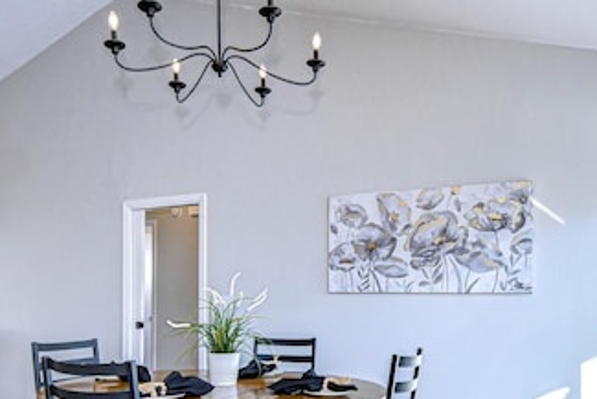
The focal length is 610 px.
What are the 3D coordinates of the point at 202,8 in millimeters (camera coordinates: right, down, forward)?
(-792, -1584, 5434)

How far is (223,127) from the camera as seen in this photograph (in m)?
5.28

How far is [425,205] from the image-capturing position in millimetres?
4293

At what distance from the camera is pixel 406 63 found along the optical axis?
179 inches

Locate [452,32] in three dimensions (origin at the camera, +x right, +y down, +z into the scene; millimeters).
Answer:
(1091, -1154, 4394)

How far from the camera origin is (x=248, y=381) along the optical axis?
2822mm

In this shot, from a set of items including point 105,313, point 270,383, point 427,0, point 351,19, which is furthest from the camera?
point 105,313

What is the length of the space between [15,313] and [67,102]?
2.16m

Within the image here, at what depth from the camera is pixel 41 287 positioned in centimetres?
609

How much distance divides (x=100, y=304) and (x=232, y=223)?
1634mm

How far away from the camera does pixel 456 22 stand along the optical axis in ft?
13.8

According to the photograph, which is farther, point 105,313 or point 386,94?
point 105,313

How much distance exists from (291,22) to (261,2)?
27 cm

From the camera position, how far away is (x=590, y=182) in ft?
12.7

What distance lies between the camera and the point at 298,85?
4.78 metres

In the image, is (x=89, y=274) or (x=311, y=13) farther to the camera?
(x=89, y=274)

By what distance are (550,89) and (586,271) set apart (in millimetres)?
1223

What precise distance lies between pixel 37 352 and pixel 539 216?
309 cm

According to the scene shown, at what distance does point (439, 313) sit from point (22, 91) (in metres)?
4.76

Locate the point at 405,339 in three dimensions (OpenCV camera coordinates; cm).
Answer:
(78, 101, 429)

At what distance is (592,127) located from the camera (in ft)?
12.8

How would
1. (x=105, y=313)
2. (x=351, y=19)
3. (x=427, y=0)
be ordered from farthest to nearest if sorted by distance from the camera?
(x=105, y=313), (x=351, y=19), (x=427, y=0)

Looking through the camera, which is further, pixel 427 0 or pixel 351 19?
pixel 351 19
